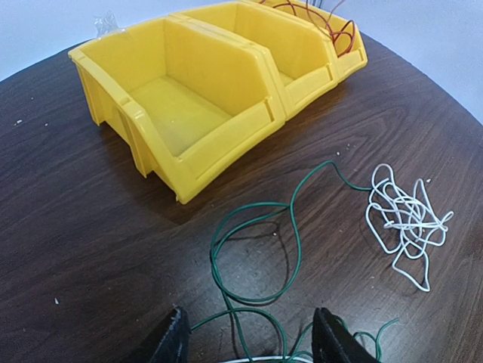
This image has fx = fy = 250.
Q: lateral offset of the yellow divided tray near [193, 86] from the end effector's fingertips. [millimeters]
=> 64mm to the left, roughly.
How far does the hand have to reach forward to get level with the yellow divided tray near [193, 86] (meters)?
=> I'd say 0.223m.
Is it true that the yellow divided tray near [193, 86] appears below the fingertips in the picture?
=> No.
